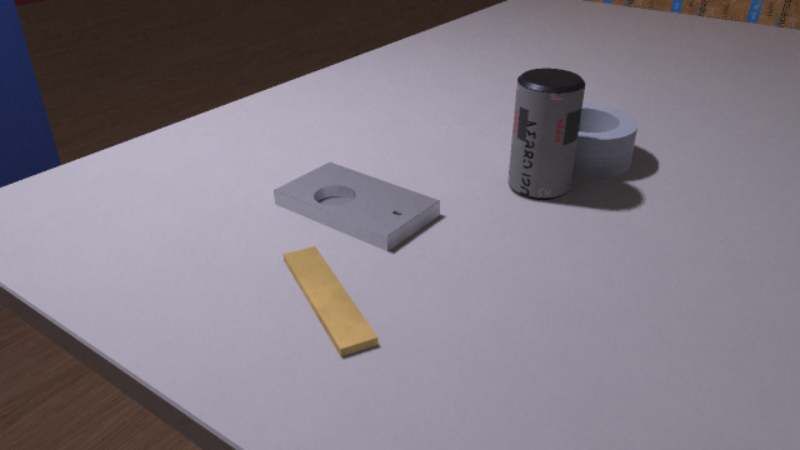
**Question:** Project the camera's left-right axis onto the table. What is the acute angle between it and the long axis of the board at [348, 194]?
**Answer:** approx. 37 degrees

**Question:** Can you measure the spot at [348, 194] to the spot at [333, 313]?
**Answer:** approx. 195 millimetres

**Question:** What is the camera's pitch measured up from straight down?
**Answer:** approx. 59 degrees

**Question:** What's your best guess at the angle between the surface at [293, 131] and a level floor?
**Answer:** approx. 0 degrees

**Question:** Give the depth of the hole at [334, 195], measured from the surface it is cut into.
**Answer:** approx. 12 millimetres

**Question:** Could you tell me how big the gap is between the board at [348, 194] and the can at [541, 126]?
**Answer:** approx. 92 millimetres

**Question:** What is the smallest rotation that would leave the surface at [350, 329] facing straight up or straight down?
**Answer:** approx. 0 degrees

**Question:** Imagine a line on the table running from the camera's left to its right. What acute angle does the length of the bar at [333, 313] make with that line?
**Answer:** approx. 64 degrees

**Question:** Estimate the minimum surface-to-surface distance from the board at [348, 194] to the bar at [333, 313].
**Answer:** approx. 42 millimetres

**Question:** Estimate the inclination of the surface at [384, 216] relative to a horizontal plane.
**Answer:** approx. 0 degrees

